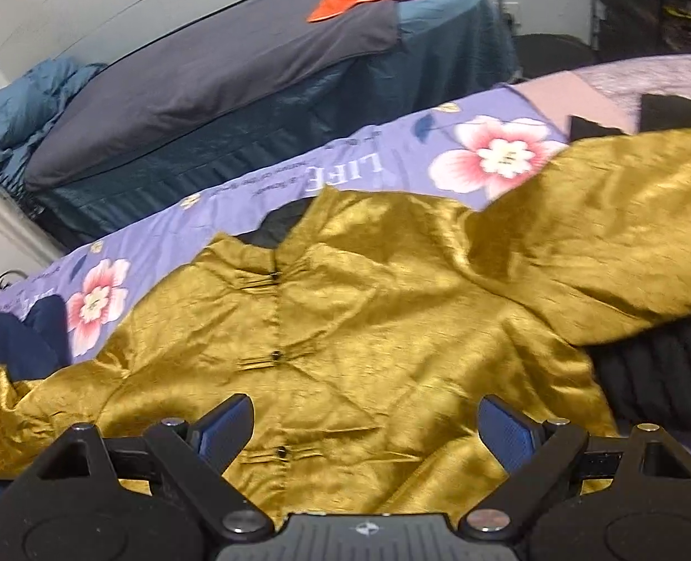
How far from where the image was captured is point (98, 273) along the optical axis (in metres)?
0.609

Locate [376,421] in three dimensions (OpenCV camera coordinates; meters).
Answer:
(0.023, 0.107, 0.300)

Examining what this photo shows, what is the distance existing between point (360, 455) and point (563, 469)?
0.813 feet

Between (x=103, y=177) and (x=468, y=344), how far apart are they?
123.3cm

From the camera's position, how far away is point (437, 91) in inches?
33.56

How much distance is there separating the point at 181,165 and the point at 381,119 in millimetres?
563

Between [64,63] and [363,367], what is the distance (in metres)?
2.005

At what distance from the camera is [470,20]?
2.452 feet

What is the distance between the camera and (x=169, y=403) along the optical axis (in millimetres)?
365

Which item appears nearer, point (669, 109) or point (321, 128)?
point (669, 109)

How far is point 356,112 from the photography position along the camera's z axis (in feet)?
2.863

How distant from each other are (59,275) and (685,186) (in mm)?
904

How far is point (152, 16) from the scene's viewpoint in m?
1.353

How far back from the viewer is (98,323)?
0.539 m

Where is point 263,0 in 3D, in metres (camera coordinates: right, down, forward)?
(-0.281, -0.939, 1.130)

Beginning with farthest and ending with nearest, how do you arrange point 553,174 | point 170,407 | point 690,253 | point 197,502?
point 170,407 > point 553,174 > point 690,253 > point 197,502

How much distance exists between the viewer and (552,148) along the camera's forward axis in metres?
0.434

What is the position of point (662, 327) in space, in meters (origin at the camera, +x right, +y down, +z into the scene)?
(0.217, 0.030, 0.220)

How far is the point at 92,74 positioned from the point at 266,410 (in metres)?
1.913

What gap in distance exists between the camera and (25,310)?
0.626m

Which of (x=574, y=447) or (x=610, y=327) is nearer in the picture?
(x=574, y=447)

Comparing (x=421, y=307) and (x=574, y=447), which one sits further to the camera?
(x=421, y=307)

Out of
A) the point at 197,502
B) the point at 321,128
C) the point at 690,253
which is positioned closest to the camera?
the point at 197,502
